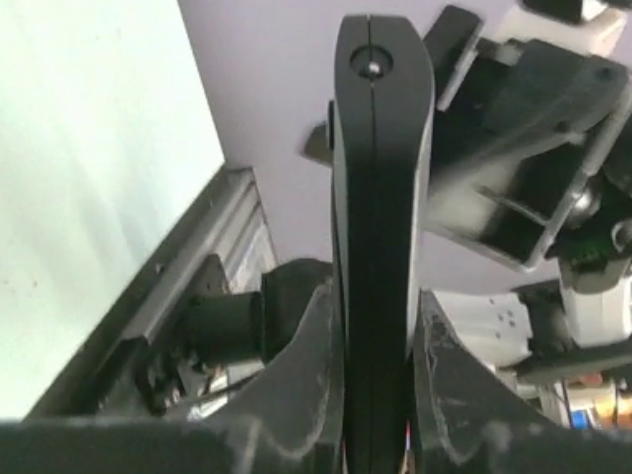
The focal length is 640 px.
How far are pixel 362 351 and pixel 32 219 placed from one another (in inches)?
14.21

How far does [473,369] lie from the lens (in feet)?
0.30

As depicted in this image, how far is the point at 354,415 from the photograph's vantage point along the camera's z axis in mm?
108

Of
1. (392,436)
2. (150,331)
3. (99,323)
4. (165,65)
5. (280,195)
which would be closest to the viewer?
(392,436)

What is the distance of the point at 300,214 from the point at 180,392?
1.256ft

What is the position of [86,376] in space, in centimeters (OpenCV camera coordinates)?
(-15.1, 9.1, 45.1)

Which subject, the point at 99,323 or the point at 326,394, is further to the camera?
the point at 99,323

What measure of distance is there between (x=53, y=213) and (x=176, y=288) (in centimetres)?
16.2

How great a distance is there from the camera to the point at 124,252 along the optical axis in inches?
20.33

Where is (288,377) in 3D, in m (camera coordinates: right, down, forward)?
(-0.004, 0.020, 0.093)

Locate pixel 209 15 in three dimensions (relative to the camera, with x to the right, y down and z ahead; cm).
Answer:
(-12.5, -26.2, 76.3)

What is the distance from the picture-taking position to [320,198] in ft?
2.83

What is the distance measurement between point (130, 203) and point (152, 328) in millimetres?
101

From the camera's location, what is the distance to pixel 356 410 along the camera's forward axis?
0.11 meters

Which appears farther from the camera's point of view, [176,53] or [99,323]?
[176,53]

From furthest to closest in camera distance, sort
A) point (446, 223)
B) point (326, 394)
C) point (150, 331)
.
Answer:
point (150, 331), point (446, 223), point (326, 394)

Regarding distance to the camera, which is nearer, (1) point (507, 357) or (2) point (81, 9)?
(2) point (81, 9)

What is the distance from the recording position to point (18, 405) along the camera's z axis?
0.38 meters

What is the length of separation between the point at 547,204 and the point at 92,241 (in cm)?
32.8

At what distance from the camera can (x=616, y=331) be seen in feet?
1.62

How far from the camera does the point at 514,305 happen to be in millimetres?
542

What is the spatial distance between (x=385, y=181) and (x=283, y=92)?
736mm

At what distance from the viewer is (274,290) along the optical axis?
21.61 inches
